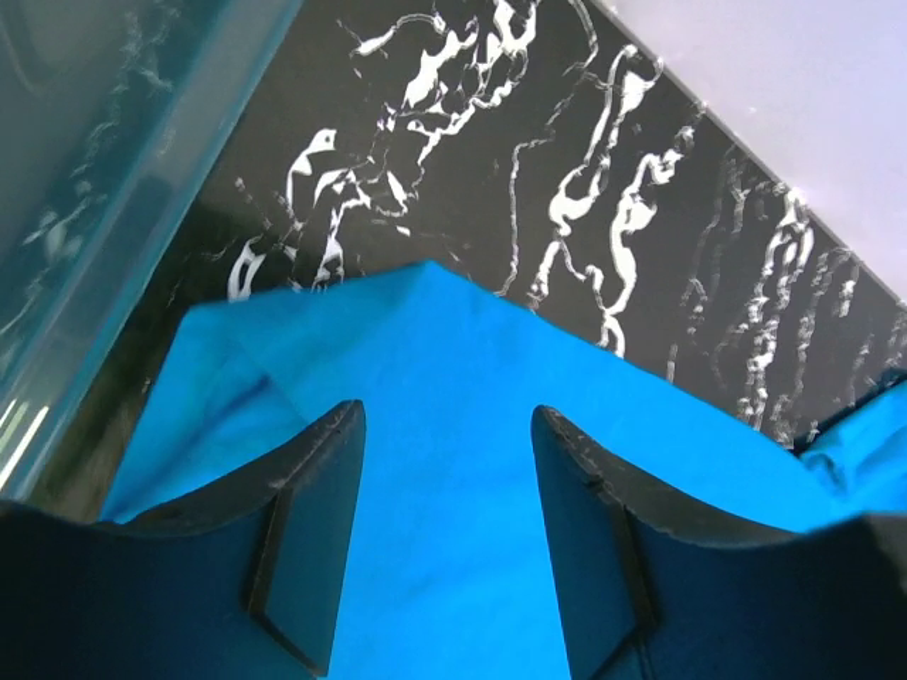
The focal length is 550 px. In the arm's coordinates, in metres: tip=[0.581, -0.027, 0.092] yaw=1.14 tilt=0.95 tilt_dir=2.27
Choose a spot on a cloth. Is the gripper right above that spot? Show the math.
Cloth: at (448, 587)
Going straight down, the gripper lands at: (363, 391)
Gap right in the image ≈ 0.045 m
Gap up in the image ≈ -0.091 m
Image right, in the arm's axes = (cos(yaw), sin(yaw)) = (cos(1.14), sin(1.14)) = (0.418, 0.909)
Image up, in the arm's axes = (-sin(yaw), cos(yaw)) = (-0.909, 0.418)
Move = gap right · image right + gap up · image up = 0.045 · (0.418, 0.909) + (-0.091) · (-0.909, 0.418) = (0.102, 0.003) m
Goal = tip + move = (0.581, -0.027) + (0.102, 0.003) = (0.683, -0.024) m
Length of the move = √(0.102² + 0.003²) = 0.102 m
Lined up (within 0.02 m)? 0.102 ≥ 0.02, so no
